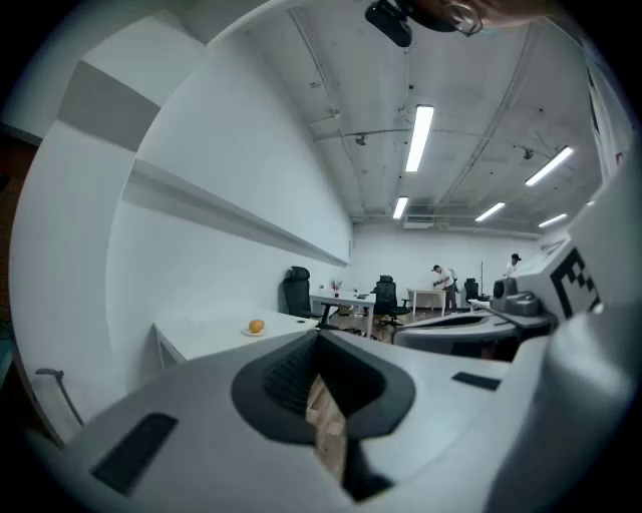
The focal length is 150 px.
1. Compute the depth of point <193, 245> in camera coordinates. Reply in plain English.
28.2 in.
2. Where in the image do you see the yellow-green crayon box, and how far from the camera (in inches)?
I don't see the yellow-green crayon box anywhere in the frame.
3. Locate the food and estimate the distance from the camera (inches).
<257, 327>, 27.0 in
